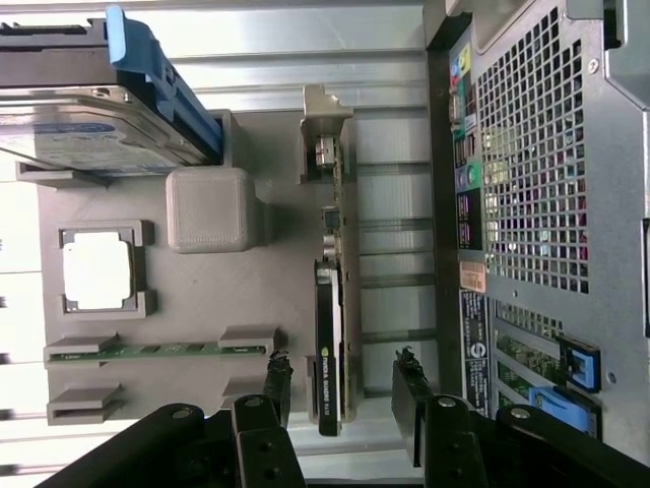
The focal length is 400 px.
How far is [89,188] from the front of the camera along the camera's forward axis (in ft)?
0.887

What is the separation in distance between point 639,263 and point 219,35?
0.911ft

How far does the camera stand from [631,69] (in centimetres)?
12.9

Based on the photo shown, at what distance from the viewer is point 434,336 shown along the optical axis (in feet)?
0.947

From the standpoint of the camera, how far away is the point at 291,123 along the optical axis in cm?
27.6

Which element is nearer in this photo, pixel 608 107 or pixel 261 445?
pixel 261 445

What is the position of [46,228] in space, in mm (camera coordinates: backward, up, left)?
(-271, 14, 190)

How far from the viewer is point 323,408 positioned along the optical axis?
0.208 metres

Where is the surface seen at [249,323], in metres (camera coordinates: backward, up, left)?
(-0.279, -0.052, 0.052)

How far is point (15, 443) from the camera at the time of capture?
28.4cm

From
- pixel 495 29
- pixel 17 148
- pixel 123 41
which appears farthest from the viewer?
pixel 495 29

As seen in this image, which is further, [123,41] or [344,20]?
[344,20]

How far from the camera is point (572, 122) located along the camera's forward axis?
0.147m

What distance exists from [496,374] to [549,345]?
105mm

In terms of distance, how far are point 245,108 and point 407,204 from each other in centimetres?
13.3

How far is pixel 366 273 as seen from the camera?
287mm

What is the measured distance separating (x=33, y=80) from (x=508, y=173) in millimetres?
199

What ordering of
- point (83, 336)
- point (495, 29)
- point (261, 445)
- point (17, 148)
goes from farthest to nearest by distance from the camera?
1. point (83, 336)
2. point (495, 29)
3. point (17, 148)
4. point (261, 445)

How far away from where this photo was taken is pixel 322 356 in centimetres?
20.4

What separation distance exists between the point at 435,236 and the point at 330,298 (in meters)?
0.103

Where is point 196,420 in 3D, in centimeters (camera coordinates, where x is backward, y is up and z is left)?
(-9.6, -4.1, 3.1)

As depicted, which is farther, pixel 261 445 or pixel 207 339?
pixel 207 339

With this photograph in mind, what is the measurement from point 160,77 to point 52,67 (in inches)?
1.24
